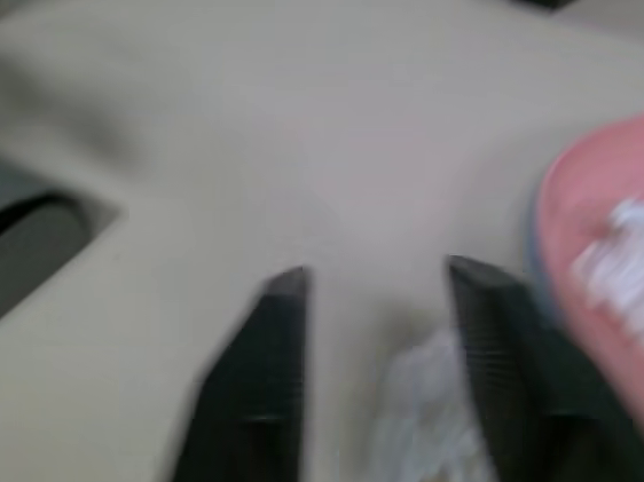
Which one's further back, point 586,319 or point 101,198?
point 101,198
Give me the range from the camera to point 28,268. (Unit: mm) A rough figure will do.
174
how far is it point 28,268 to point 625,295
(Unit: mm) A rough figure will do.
211
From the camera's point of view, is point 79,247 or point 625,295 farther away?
point 79,247
